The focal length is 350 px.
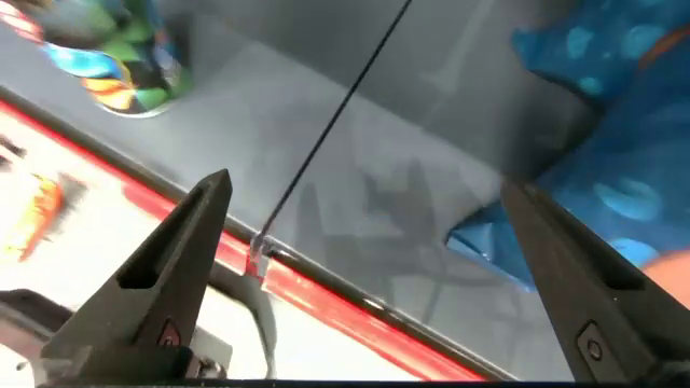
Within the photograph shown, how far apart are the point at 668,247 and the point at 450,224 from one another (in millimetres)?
115

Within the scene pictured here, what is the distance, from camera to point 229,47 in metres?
0.269

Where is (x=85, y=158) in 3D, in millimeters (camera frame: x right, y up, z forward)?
(-175, 22, 236)

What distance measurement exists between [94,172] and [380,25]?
23.9 centimetres

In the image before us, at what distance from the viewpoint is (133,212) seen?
248 millimetres

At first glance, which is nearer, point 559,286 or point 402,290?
point 559,286

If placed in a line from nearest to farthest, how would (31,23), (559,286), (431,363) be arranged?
(559,286), (31,23), (431,363)

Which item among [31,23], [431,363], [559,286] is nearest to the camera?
[559,286]

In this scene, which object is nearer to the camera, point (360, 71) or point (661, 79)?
point (661, 79)

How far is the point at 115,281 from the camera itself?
74 mm

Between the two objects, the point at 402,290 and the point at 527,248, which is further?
the point at 402,290

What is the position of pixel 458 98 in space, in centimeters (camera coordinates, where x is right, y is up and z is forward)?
(8.9, 7.3, 27.6)

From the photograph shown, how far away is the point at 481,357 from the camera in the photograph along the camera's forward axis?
225mm

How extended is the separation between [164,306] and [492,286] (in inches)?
8.60

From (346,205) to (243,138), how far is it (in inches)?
3.45

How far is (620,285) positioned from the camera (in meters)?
0.079

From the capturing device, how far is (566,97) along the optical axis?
0.936 feet

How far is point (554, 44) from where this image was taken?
0.254m

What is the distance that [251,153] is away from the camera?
0.248m

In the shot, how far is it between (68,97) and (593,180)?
332mm

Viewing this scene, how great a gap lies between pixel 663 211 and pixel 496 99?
0.493 ft

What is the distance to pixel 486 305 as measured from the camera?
0.235 m

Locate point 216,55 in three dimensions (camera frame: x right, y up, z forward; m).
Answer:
(-0.097, 0.103, 0.266)
